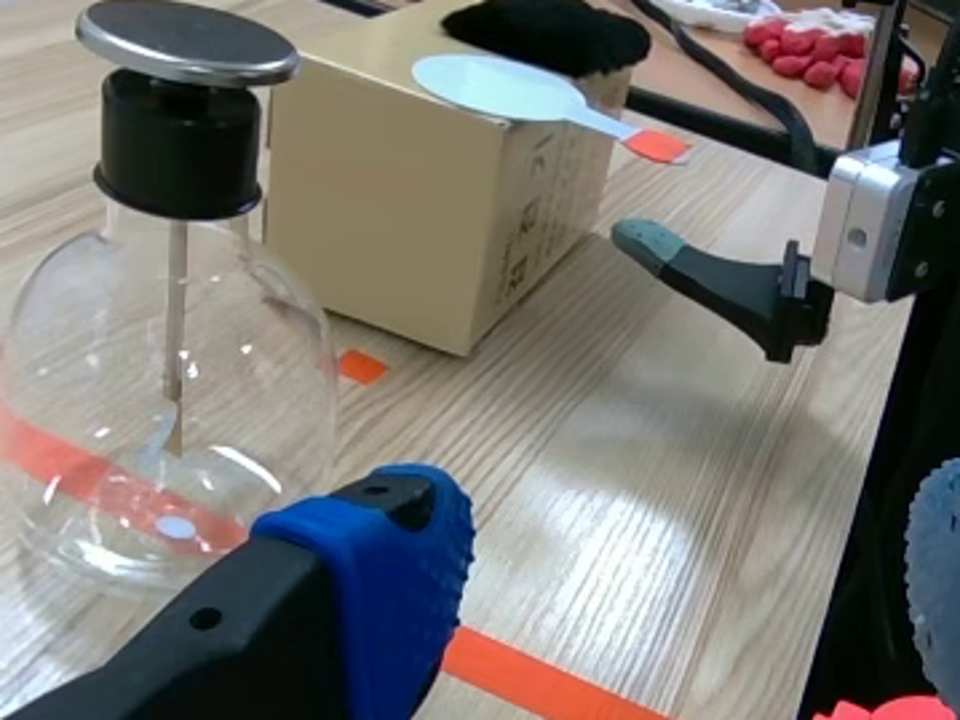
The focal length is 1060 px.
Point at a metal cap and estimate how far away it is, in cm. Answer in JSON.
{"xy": [161, 38], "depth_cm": 24.0}
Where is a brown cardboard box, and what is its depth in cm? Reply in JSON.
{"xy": [418, 212], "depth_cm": 41.5}
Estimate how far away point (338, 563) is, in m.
0.104
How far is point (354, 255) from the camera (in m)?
0.434
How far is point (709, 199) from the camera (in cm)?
66.1
